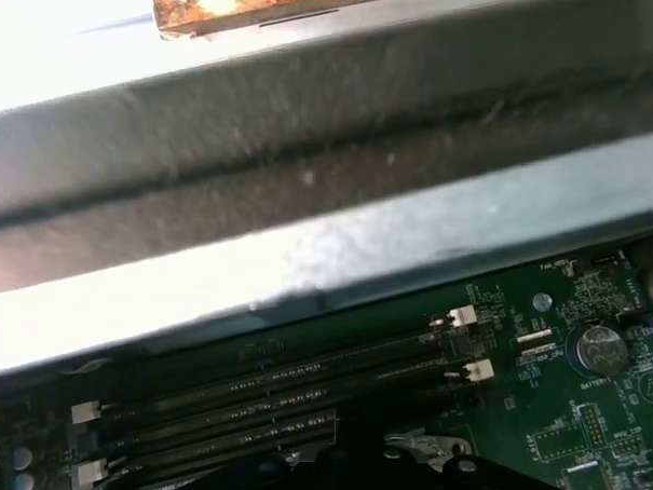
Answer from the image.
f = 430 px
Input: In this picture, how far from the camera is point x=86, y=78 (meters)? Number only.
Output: 0.228
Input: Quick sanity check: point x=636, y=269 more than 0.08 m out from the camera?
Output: Yes
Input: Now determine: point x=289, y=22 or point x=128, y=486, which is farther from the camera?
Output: point x=289, y=22
